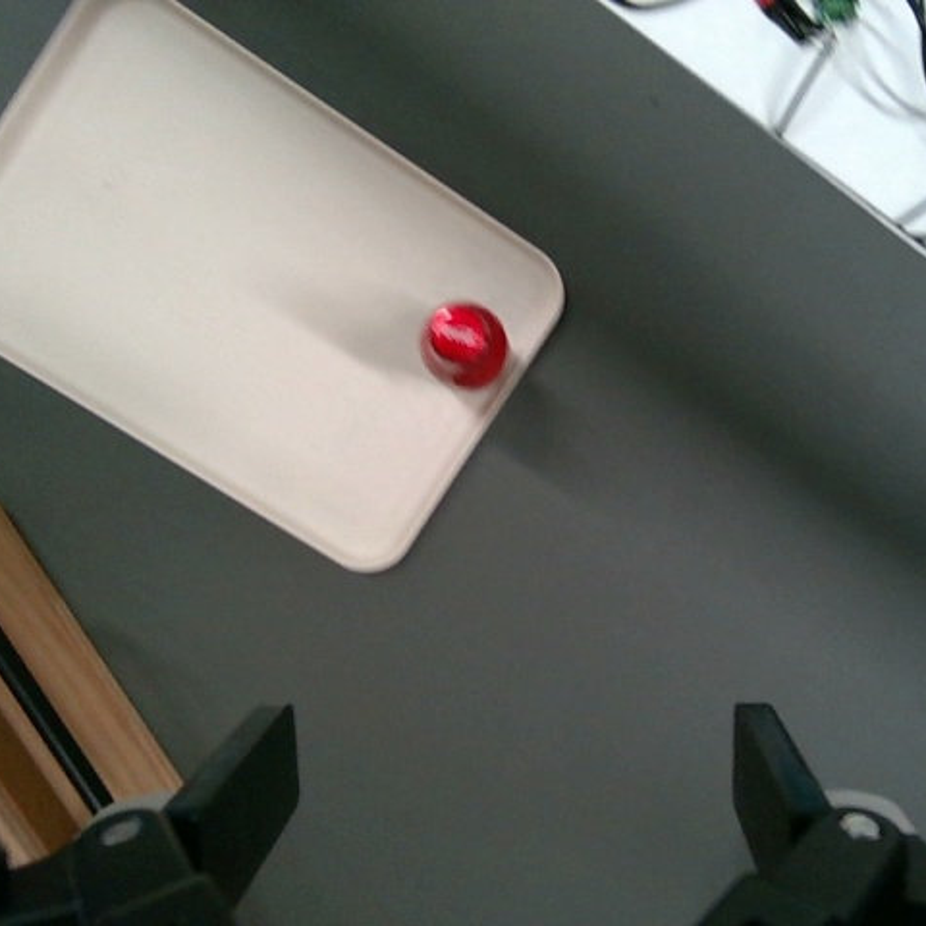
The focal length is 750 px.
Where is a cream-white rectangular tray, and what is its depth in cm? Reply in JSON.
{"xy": [172, 236], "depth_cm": 51.8}
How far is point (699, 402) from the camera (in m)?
0.565
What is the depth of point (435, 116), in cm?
52.9
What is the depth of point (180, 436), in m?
0.529
